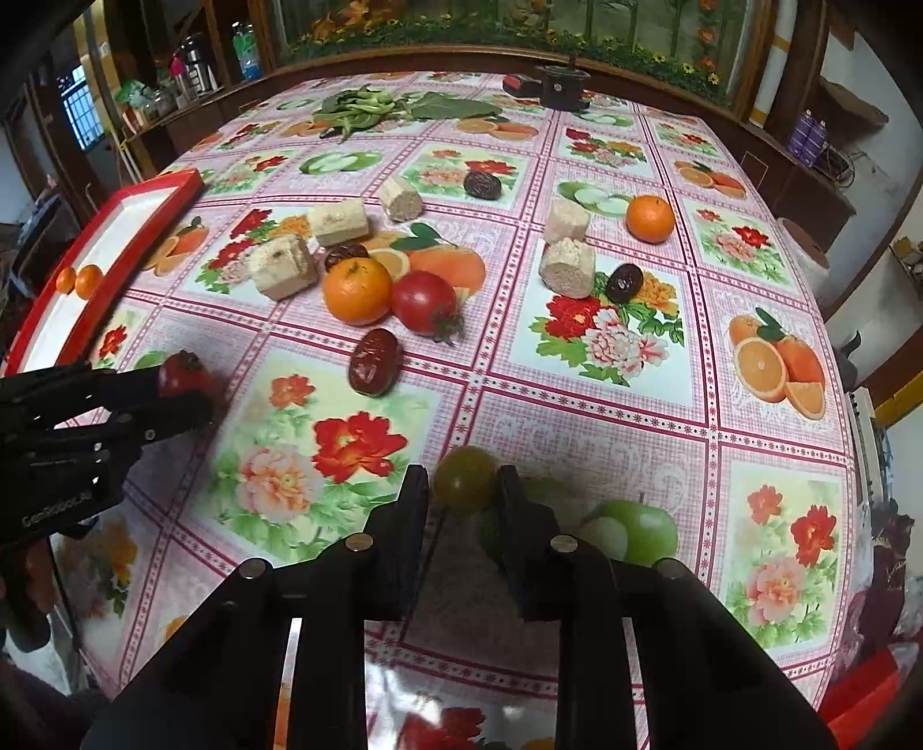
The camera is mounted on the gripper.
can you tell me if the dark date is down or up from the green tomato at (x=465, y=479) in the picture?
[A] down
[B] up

B

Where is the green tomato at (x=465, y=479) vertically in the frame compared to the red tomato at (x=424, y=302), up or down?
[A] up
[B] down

B

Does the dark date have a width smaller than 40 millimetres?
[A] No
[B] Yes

B

